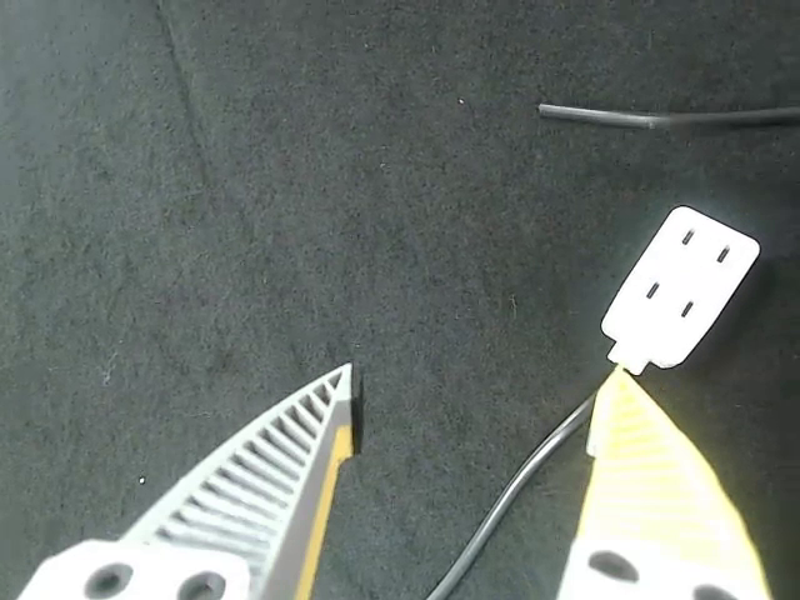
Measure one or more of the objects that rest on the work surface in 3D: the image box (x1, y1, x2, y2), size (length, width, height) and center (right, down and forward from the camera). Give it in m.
- white power strip: [601, 206, 760, 375], [0.056, 0.030, 0.023], [0.094, 0.000, 0.204] m

